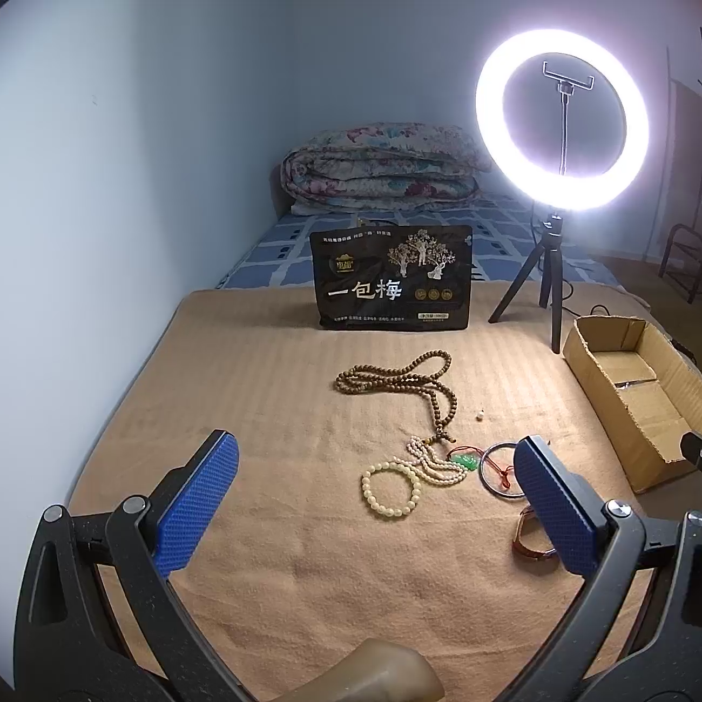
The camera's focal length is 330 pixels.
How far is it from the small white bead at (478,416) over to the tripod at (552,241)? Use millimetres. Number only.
278
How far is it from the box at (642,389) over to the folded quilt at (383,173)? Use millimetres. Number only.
1008
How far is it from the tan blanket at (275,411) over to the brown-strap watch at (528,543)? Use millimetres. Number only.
312
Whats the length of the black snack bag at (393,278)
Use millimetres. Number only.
235
